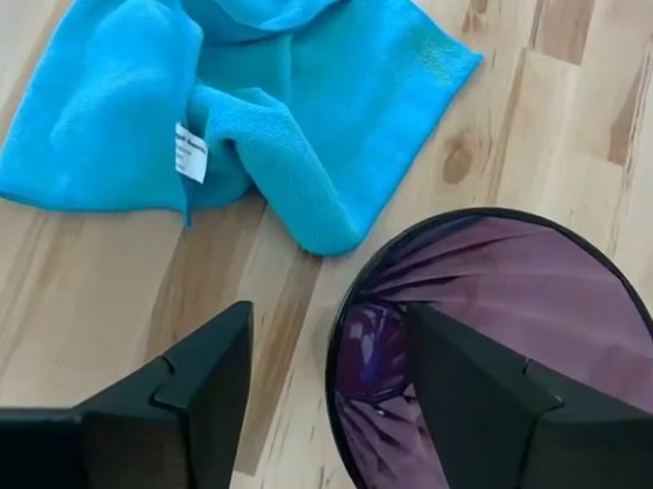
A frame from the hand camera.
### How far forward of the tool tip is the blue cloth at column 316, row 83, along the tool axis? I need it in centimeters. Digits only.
20.6

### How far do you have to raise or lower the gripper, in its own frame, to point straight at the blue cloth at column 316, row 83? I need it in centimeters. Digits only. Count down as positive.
-5.8

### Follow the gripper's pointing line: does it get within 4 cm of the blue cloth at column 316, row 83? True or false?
False

